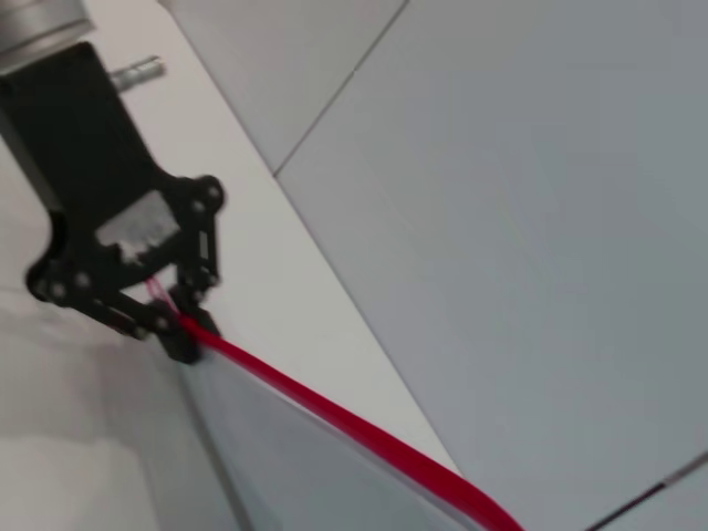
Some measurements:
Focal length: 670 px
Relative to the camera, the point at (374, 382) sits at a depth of 0.510 metres.
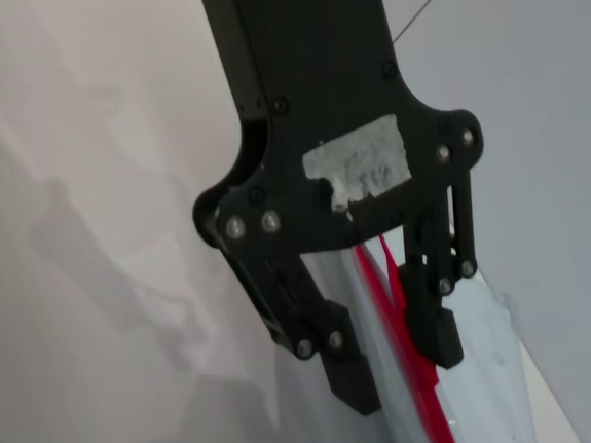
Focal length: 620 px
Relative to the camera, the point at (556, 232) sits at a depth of 0.448 metres.
